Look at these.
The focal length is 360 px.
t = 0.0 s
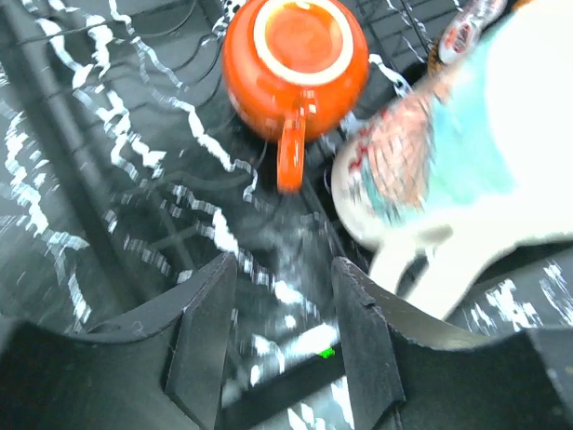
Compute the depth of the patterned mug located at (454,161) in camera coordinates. 4.9 inches
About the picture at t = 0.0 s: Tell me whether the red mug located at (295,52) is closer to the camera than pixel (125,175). yes
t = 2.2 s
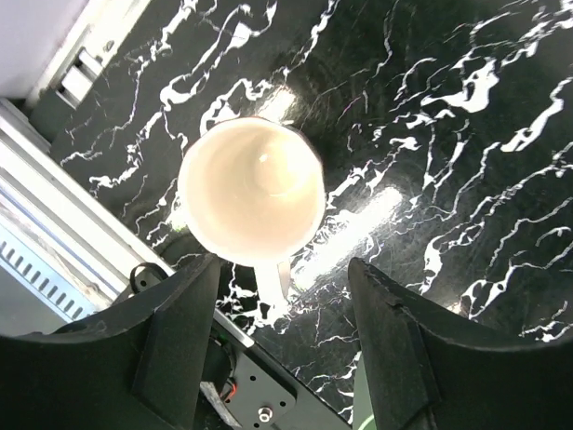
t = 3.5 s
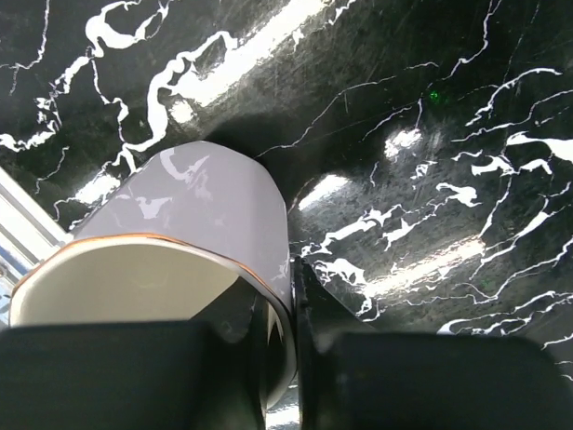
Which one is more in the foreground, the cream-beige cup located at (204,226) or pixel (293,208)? the cream-beige cup located at (204,226)
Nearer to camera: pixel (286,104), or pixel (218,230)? pixel (218,230)
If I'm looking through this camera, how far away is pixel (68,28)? 7.4 inches
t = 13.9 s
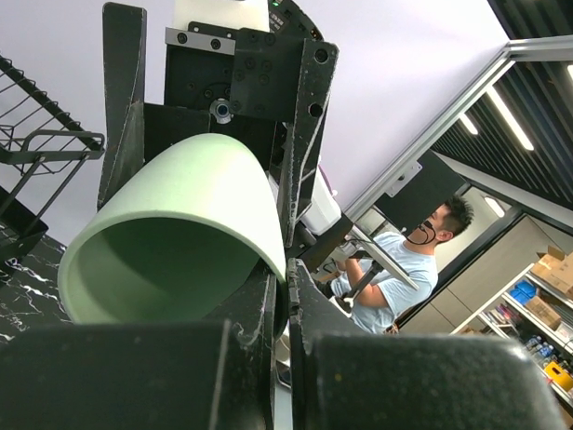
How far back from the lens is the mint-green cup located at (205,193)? 4.6 inches
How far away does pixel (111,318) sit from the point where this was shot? 5.3 inches
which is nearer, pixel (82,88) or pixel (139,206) pixel (139,206)
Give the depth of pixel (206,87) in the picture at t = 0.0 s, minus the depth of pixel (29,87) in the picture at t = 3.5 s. 2.0 inches
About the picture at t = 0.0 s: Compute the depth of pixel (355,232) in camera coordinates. 8.9 inches
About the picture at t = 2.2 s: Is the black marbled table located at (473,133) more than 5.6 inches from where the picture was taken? yes
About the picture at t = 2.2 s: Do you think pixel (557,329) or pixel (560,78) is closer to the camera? pixel (560,78)
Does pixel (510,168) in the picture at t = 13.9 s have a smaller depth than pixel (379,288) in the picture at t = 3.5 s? no
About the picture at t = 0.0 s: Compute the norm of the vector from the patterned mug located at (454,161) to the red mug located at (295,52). 3.9 inches
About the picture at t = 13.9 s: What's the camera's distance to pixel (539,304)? 126.5 inches
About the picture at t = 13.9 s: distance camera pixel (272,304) 3.9 inches
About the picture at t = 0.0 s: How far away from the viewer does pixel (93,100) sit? 9.6 inches
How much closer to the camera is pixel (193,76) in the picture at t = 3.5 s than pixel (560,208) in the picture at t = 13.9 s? 131.6 inches
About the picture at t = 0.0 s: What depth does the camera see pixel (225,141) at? 10.1 inches
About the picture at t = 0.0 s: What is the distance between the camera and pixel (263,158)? 10.2 inches
